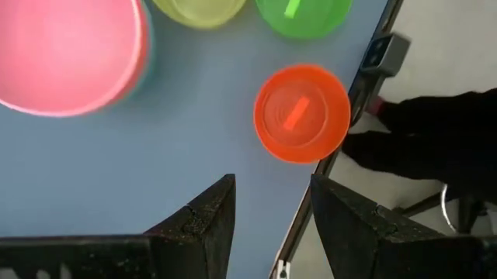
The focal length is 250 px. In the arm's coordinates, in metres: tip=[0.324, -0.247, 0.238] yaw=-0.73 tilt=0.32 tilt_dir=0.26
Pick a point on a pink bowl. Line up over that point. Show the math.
Pink bowl: at (74, 46)
Where the gripper would land: (227, 141)
Error right in the image: about -0.160 m
Error up in the image: about 0.105 m
Image right, in the arm's axes = (cos(yaw), sin(yaw)) = (cos(-0.73), sin(-0.73)) = (0.745, -0.667)
Image up, in the arm's axes = (-sin(yaw), cos(yaw)) = (0.667, 0.745)
Move = error right * image right + error up * image up = -0.160 * (0.745, -0.667) + 0.105 * (0.667, 0.745) = (-0.049, 0.185) m
Target = tip + move = (0.324, -0.247) + (-0.049, 0.185) = (0.275, -0.062) m
Distance to move = sqrt((-0.049)^2 + 0.185^2) = 0.191 m
Lined up before the move (within 0.02 m)? 0.191 >= 0.02, so no
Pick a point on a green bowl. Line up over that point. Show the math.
Green bowl: at (303, 18)
Where the gripper would land: (227, 141)
Error right in the image: about 0.098 m
Error up in the image: about 0.162 m
Image right, in the arm's axes = (cos(yaw), sin(yaw)) = (cos(-0.73), sin(-0.73)) = (0.745, -0.667)
Image up, in the arm's axes = (-sin(yaw), cos(yaw)) = (0.667, 0.745)
Move = error right * image right + error up * image up = 0.098 * (0.745, -0.667) + 0.162 * (0.667, 0.745) = (0.181, 0.055) m
Target = tip + move = (0.324, -0.247) + (0.181, 0.055) = (0.505, -0.192) m
Distance to move = sqrt(0.181^2 + 0.055^2) = 0.189 m
Lined up before the move (within 0.02 m)? 0.189 >= 0.02, so no
